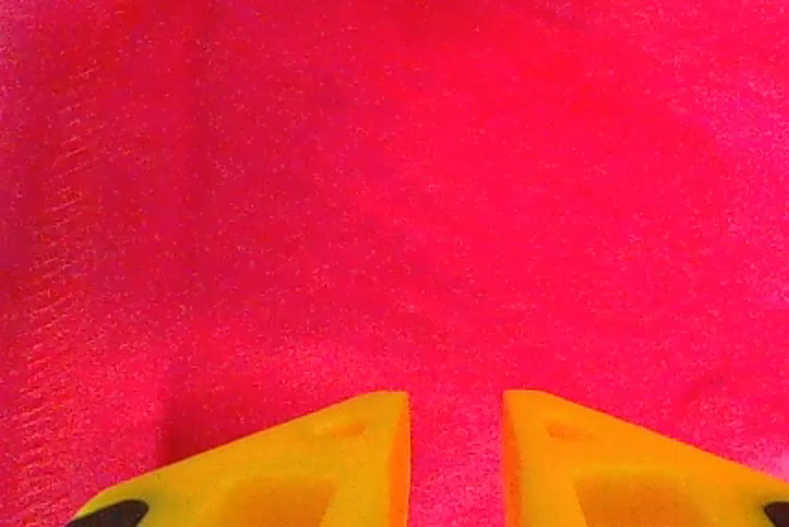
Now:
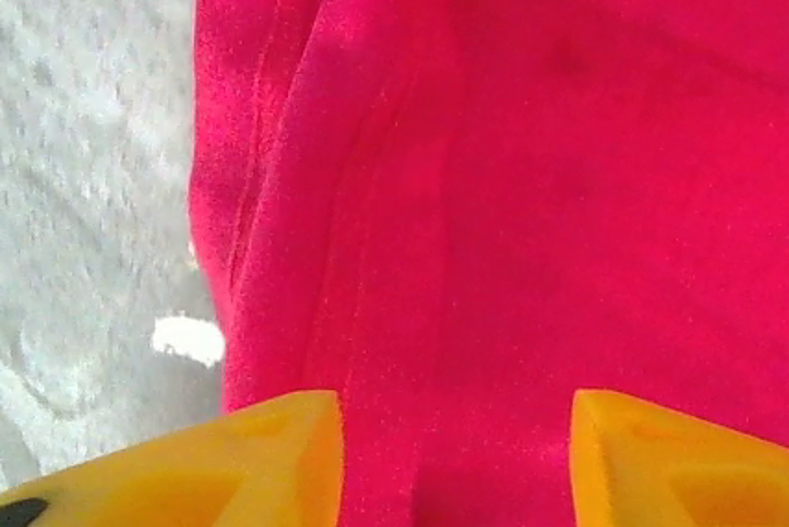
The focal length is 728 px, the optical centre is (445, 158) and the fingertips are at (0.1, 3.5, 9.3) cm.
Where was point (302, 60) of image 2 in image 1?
out of view
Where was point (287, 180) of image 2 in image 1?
[0, 76]
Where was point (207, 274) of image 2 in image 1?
out of view
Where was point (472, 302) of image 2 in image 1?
[223, 218]
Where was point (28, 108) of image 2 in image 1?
out of view
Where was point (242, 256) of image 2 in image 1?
out of view
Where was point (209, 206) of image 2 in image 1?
out of view
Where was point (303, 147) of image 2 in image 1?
[20, 38]
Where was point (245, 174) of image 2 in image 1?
out of view
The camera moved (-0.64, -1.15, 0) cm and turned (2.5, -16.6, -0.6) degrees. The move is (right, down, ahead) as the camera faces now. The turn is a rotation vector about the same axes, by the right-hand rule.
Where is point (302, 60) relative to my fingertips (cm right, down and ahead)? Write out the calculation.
In image 1: out of view, so can't triangulate
Depth ≈ 12.7 cm
Right of the camera = (x - centre x) · depth / focal length = (302 - 445) · 12.7 / 728 = -2.5 cm
Down from the camera = (y - centre y) · depth / focal length = (60 - 158) · 12.7 / 728 = -1.7 cm
From the fingertips = (right, down, depth) - fingertips = (-2.5, -1.7, 12.7) - (0.1, 3.5, 9.3) = (-2.6, -5.2, 3.4) cm
Is that point where the fingertips would close? no
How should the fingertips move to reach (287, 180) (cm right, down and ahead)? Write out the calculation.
In image 1: (0, 76)
Lens distortion: small
Without the rotation = (0, 76) rotated by (-2.5, 16.6, 0.6) degrees = (254, 113)
Shift in y = 113 - 180 = -67 px
Pixels from centre = 113 - 158 = -45 px
Depth = (focal length · move down - pixels from centre · move ahead) / shift = (728 · (-1.15) - (-45) · 0) / (-67) = (-837.2 - 0) / (-67) = -837.2 / (-67) = 12.5 cm
Right of the camera = (x - centre x) · depth / focal length = (287 - 445) · 12.5 / 728 = -2.7 cm
Down from the camera = (y - centre y) · depth / focal length = (180 - 158) · 12.5 / 728 = 0.4 cm
From the fingertips = (right, down, depth) - fingertips = (-2.7, 0.4, 12.5) - (0.1, 3.5, 9.3) = (-2.8, -3.1, 3.2) cm
Is that point where the fingertips would close? no
